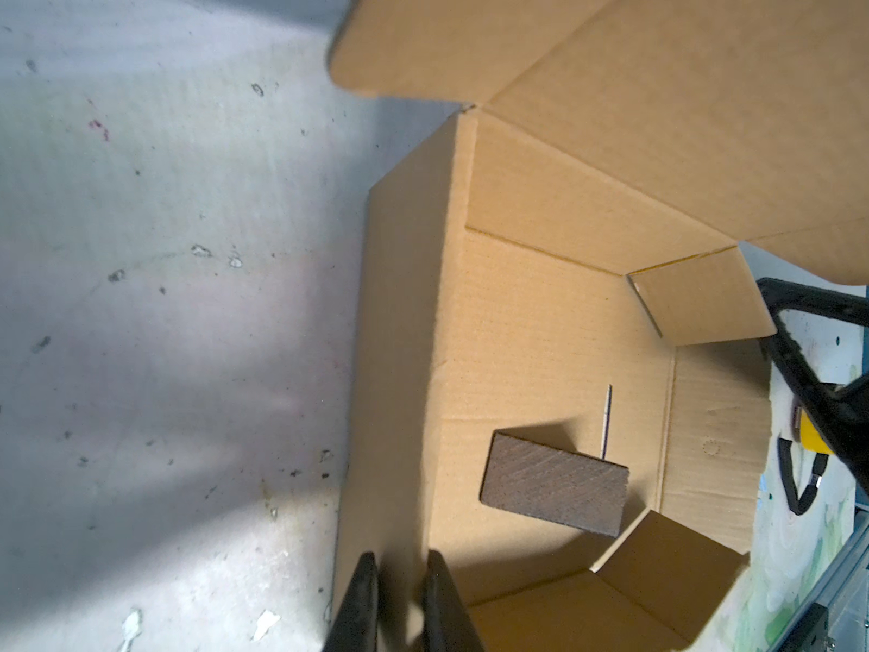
Operator: If a right-to-left scan line sweeps across the photo, does it pass the gripper after or before the small dark brown block seen at [554, 490]?
(A) before (B) after
Robot: (B)
Operator: Suppose a check flags an error unless the small dark brown block seen at [554, 490] sits right of the gripper from the camera's view. Would the check pass?
(A) no (B) yes
Robot: (B)
